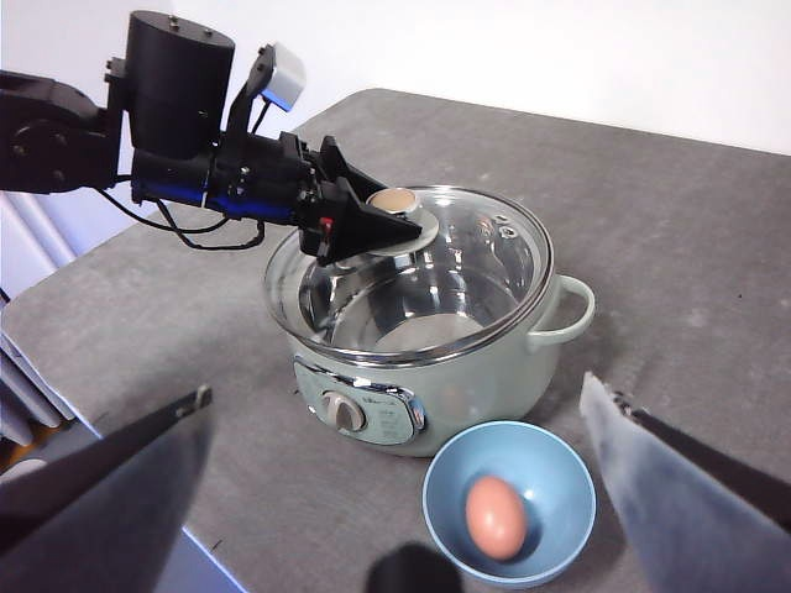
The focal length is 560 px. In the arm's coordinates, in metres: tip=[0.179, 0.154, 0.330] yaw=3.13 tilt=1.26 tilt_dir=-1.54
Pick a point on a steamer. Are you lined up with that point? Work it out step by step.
Steamer: pixel (494, 382)
Spot straight below the gripper: below the image
Gap right in the image ~ 0.044 m
Gap up in the image ~ 0.197 m
Image right, in the arm's axes = (cos(yaw), sin(yaw)) = (cos(3.13), sin(3.13)) = (-1.000, 0.012)
Image up, in the arm's axes = (-sin(yaw), cos(yaw)) = (-0.012, -1.000)
Move = gap right * image right + gap up * image up = 0.044 * (-1.000, 0.012) + 0.197 * (-0.012, -1.000) = (-0.046, -0.196) m
New position = tip + move = (0.179, 0.154) + (-0.046, -0.196) = (0.133, -0.042) m
Length of the move = sqrt((-0.046)**2 + (-0.196)**2) = 0.201 m
Lined up (within 0.02 m)? 0.201 >= 0.02, so no
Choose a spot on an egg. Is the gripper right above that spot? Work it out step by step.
Egg: pixel (497, 515)
Spot straight below the gripper: below the image
Gap right in the image ~ 0.035 m
Gap up in the image ~ 0.121 m
Image right, in the arm's axes = (cos(yaw), sin(yaw)) = (cos(3.13), sin(3.13)) = (-1.000, 0.012)
Image up, in the arm's axes = (-sin(yaw), cos(yaw)) = (-0.012, -1.000)
Move = gap right * image right + gap up * image up = 0.035 * (-1.000, 0.012) + 0.121 * (-0.012, -1.000) = (-0.036, -0.121) m
New position = tip + move = (0.179, 0.154) + (-0.036, -0.121) = (0.143, 0.033) m
Length of the move = sqrt((-0.036)**2 + (-0.121)**2) = 0.126 m
Lined up (within 0.02 m)? 0.126 >= 0.02, so no
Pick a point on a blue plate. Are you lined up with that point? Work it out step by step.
Blue plate: pixel (544, 450)
Spot straight below the gripper: below the image
Gap right in the image ~ 0.076 m
Gap up in the image ~ 0.167 m
Image right, in the arm's axes = (cos(yaw), sin(yaw)) = (cos(3.13), sin(3.13)) = (-1.000, 0.012)
Image up, in the arm's axes = (-sin(yaw), cos(yaw)) = (-0.012, -1.000)
Move = gap right * image right + gap up * image up = 0.076 * (-1.000, 0.012) + 0.167 * (-0.012, -1.000) = (-0.078, -0.166) m
New position = tip + move = (0.179, 0.154) + (-0.078, -0.166) = (0.101, -0.012) m
Length of the move = sqrt((-0.078)**2 + (-0.166)**2) = 0.183 m
Lined up (within 0.02 m)? 0.183 >= 0.02, so no
